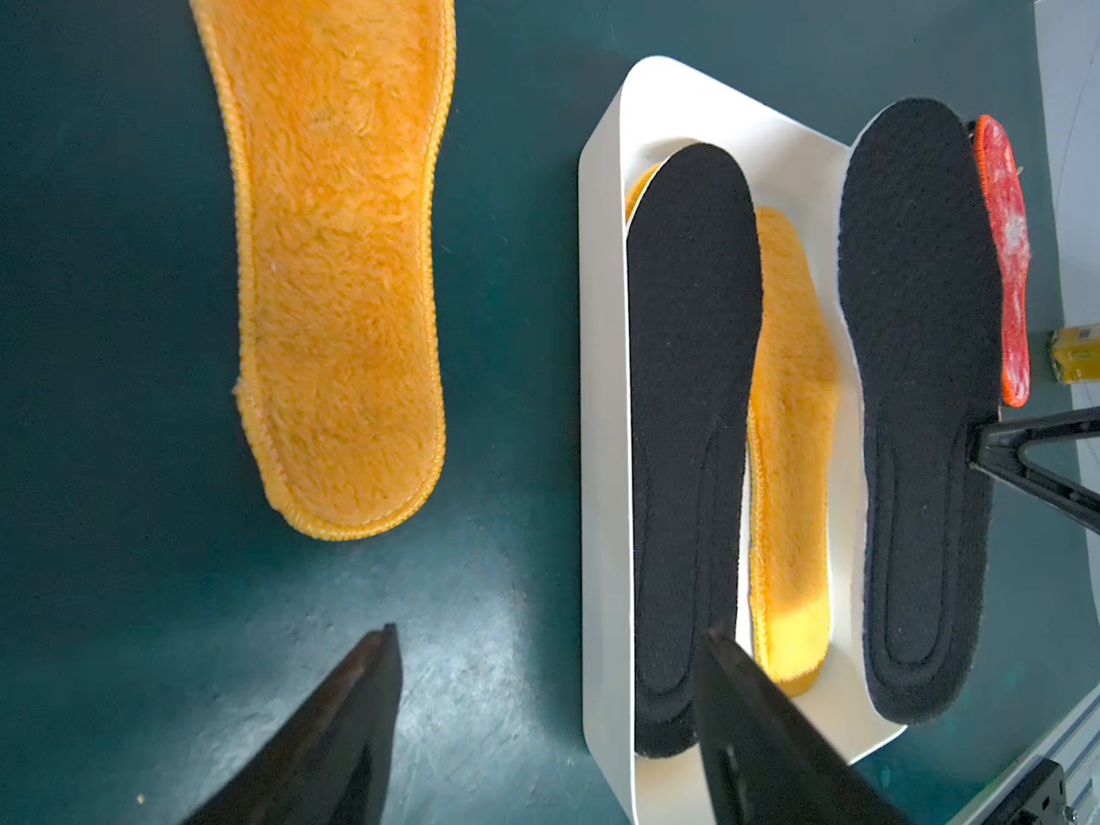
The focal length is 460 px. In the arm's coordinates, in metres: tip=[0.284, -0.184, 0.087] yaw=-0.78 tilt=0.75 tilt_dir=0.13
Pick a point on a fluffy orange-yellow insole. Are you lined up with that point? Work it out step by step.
Fluffy orange-yellow insole: pixel (331, 73)
Going straight down, the gripper lands at: (445, 577)
Error right in the image ~ -0.043 m
Error up in the image ~ 0.152 m
Image right, in the arm's axes = (cos(yaw), sin(yaw)) = (cos(-0.78), sin(-0.78)) = (0.711, -0.703)
Image up, in the arm's axes = (-sin(yaw), cos(yaw)) = (0.703, 0.711)
Move = error right * image right + error up * image up = -0.043 * (0.711, -0.703) + 0.152 * (0.703, 0.711) = (0.076, 0.138) m
New position = tip + move = (0.284, -0.184) + (0.076, 0.138) = (0.360, -0.046) m
Length of the move = sqrt(0.076**2 + 0.138**2) = 0.158 m
Lined up (within 0.02 m)? 0.158 >= 0.02, so no
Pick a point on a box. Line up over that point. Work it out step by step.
Box: pixel (669, 110)
Going straight down, the gripper lands at: (445, 577)
Error right in the image ~ 0.081 m
Error up in the image ~ 0.171 m
Image right, in the arm's axes = (cos(yaw), sin(yaw)) = (cos(-0.78), sin(-0.78)) = (0.711, -0.703)
Image up, in the arm's axes = (-sin(yaw), cos(yaw)) = (0.703, 0.711)
Move = error right * image right + error up * image up = 0.081 * (0.711, -0.703) + 0.171 * (0.703, 0.711) = (0.178, 0.065) m
New position = tip + move = (0.284, -0.184) + (0.178, 0.065) = (0.462, -0.119) m
Length of the move = sqrt(0.178**2 + 0.065**2) = 0.189 m
Lined up already (within 0.02 m)? 0.189 >= 0.02, so no
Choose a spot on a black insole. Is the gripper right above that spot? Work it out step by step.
Black insole: pixel (917, 256)
Going straight down, the gripper lands at: (445, 577)
Error right in the image ~ 0.160 m
Error up in the image ~ 0.111 m
Image right, in the arm's axes = (cos(yaw), sin(yaw)) = (cos(-0.78), sin(-0.78)) = (0.711, -0.703)
Image up, in the arm's axes = (-sin(yaw), cos(yaw)) = (0.703, 0.711)
Move = error right * image right + error up * image up = 0.160 * (0.711, -0.703) + 0.111 * (0.703, 0.711) = (0.192, -0.034) m
New position = tip + move = (0.284, -0.184) + (0.192, -0.034) = (0.476, -0.218) m
Length of the move = sqrt(0.192**2 + (-0.034)**2) = 0.195 m
Lined up (within 0.02 m)? 0.195 >= 0.02, so no
